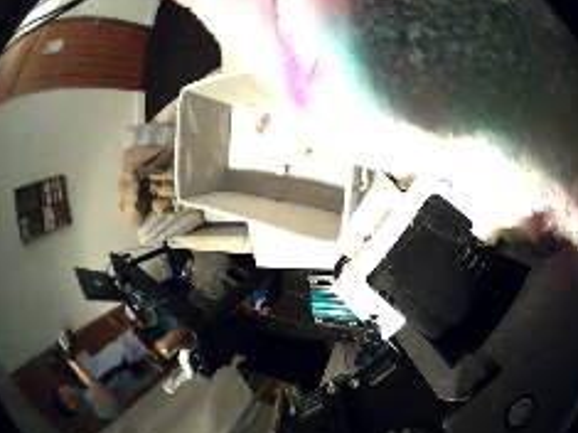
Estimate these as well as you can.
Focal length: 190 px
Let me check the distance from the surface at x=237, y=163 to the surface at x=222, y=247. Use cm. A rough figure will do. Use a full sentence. The direct distance between the surface at x=237, y=163 and the surface at x=222, y=247 works out to 47 cm.
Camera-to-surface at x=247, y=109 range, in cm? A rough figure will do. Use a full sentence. The estimated depth of the surface at x=247, y=109 from the camera is 41 cm.
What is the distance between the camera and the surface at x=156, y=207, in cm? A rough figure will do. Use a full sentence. In this image, the depth of the surface at x=156, y=207 is roughly 78 cm.
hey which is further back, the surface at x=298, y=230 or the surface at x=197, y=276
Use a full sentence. In this photo, of the surface at x=298, y=230 and the surface at x=197, y=276, the more distant one is the surface at x=197, y=276.
